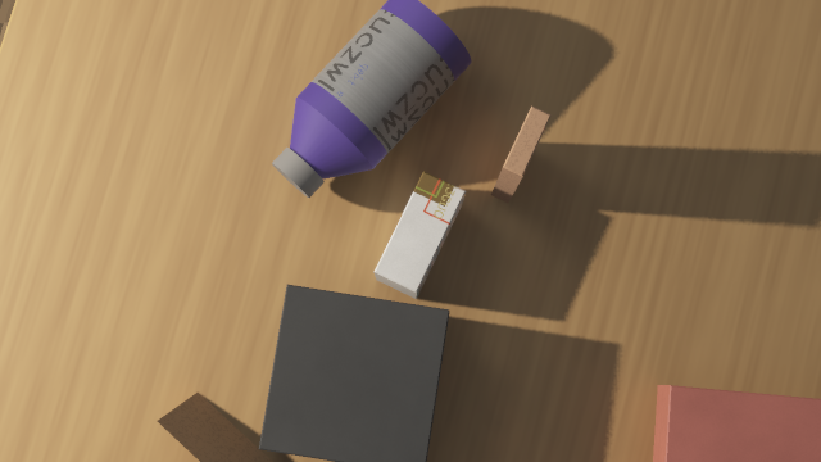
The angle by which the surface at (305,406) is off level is 0°.
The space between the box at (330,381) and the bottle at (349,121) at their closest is 5.4 centimetres.
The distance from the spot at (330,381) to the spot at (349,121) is 14.6 centimetres.
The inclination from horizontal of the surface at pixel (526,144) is 0°.
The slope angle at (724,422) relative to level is 0°.
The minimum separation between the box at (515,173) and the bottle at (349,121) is 4.9 centimetres.
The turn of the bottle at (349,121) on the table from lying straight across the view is 48°.
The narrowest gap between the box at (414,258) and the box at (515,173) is 1.8 centimetres.
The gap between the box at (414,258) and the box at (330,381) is 0.7 centimetres.
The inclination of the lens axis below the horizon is 83°.
